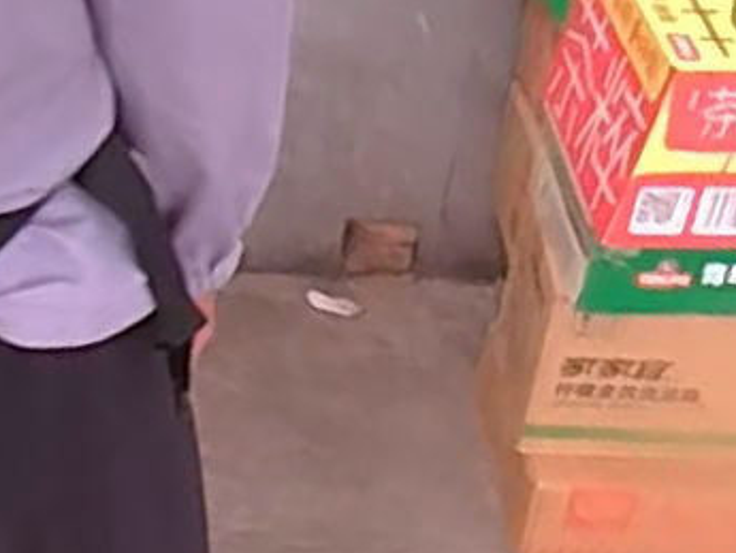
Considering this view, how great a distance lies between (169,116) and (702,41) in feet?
2.671

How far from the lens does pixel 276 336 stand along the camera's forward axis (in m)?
2.091

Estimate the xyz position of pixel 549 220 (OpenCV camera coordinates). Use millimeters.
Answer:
(209, -64, 1611)

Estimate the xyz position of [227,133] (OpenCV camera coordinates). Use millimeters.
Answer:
(-73, -73, 702)

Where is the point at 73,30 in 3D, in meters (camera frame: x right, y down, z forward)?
(-0.129, -0.107, 0.593)

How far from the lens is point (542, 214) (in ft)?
5.328

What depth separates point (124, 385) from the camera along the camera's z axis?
0.702 meters

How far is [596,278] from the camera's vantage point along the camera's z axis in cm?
146.7

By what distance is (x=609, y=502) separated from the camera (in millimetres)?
1657

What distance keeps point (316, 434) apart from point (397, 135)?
0.452m

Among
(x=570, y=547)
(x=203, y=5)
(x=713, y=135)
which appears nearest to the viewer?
(x=203, y=5)

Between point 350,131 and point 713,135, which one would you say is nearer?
point 713,135

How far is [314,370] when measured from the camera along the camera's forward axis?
80.47 inches

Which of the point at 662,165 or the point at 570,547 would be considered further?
the point at 570,547

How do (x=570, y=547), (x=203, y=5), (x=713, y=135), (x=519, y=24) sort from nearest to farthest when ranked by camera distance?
(x=203, y=5) < (x=713, y=135) < (x=570, y=547) < (x=519, y=24)

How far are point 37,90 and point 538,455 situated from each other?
3.758 ft

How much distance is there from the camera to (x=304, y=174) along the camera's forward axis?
1.994m

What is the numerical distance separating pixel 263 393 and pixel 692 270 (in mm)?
797

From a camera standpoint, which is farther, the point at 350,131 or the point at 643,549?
the point at 350,131

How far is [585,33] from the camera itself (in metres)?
1.501

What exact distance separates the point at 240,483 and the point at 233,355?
8.03 inches

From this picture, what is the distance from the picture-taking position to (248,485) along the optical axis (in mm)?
2004

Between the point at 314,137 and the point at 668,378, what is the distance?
2.081ft
